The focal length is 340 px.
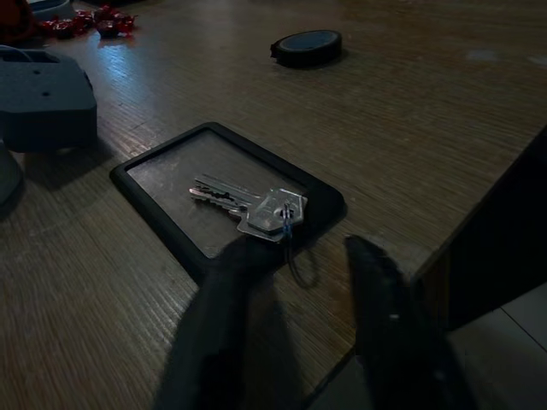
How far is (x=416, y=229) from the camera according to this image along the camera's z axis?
133mm

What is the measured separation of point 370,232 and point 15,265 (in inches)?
5.81

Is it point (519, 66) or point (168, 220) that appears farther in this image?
point (519, 66)

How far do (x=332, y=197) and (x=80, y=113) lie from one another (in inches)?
5.80

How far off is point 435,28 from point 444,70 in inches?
3.48

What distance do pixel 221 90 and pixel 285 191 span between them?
134 mm

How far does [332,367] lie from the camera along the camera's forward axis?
10.0cm

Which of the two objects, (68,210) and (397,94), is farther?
(397,94)

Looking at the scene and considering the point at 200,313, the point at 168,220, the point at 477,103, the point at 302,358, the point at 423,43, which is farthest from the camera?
the point at 423,43

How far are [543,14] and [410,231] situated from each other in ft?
0.936

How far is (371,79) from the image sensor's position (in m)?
0.233

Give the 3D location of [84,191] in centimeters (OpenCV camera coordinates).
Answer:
(-9.8, -0.8, 17.4)

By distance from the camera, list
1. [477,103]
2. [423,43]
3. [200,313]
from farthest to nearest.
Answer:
[423,43] > [477,103] > [200,313]

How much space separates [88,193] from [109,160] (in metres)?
0.029

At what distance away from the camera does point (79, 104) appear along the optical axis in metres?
0.188

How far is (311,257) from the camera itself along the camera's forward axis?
128 mm

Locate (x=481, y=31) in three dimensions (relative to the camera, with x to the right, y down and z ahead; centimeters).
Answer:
(17.1, -14.5, 27.4)

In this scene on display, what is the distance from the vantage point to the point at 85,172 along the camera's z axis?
0.186m

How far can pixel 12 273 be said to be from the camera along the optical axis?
0.138 metres

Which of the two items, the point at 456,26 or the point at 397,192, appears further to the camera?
the point at 456,26

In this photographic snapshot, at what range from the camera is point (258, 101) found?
8.95 inches

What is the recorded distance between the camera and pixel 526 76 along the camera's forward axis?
0.211 m

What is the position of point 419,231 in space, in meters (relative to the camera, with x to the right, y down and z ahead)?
(0.057, 0.009, 0.132)
